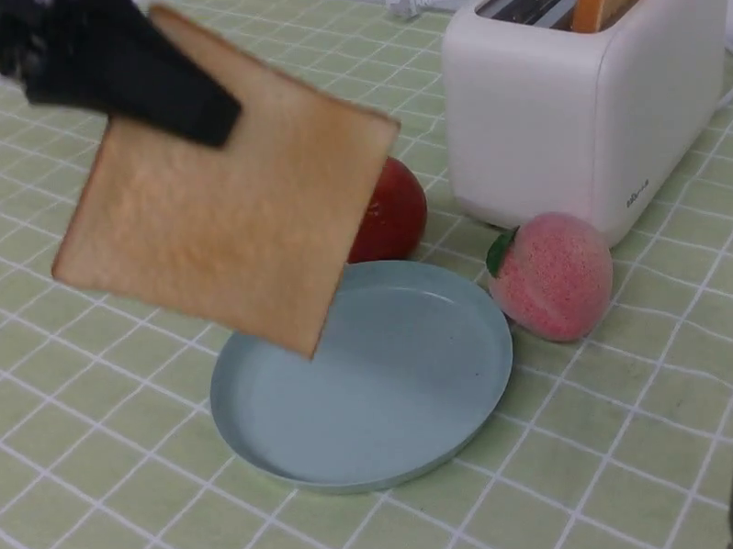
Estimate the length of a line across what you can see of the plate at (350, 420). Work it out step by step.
Real size ≈ 18.0 cm
Edge pixels: (241, 457), (495, 305)
Apparent size = sqrt((495 - 241)^2 + (457 - 305)^2) = 296 px
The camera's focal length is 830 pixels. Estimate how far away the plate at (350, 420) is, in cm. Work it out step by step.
Depth = focal length * real size / apparent size = 830 * 18.0 / 296 = 50.5 cm
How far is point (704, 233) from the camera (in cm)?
59.8
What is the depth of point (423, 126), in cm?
76.7
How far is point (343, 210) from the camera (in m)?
0.394
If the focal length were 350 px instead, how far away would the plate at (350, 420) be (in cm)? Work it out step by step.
Depth = focal length * real size / apparent size = 350 * 18.0 / 296 = 21.3 cm
